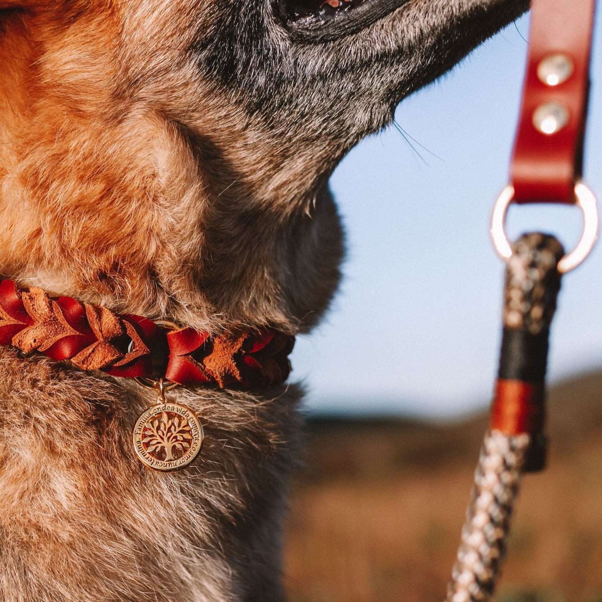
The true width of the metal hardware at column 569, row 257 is 40 millimeters.
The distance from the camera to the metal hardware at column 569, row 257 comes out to 357 millimeters.
